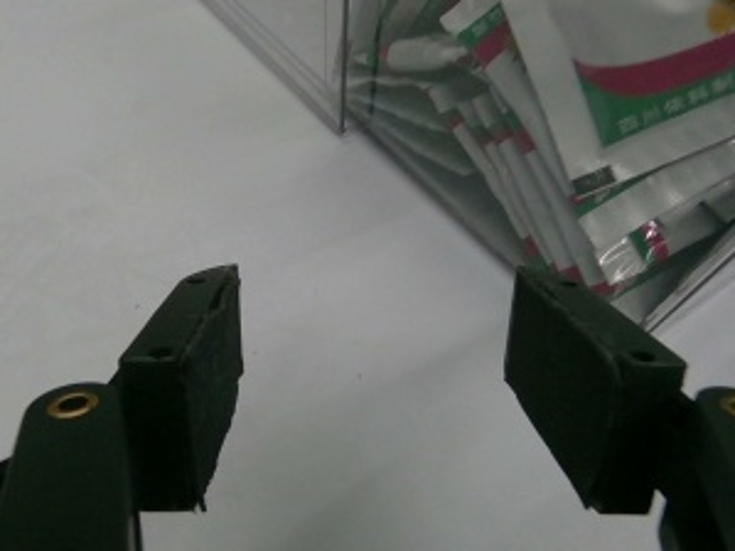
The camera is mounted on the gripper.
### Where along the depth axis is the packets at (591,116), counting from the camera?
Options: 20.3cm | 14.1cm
14.1cm

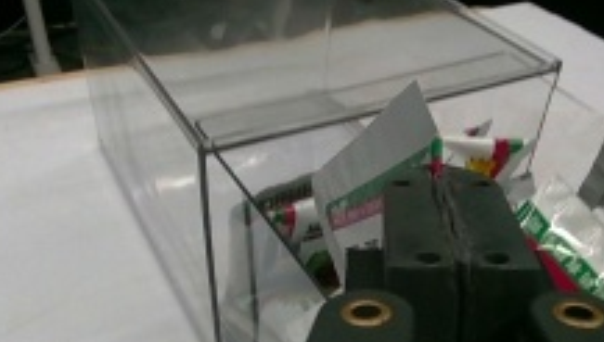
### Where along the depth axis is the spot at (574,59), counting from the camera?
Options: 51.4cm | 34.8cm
51.4cm

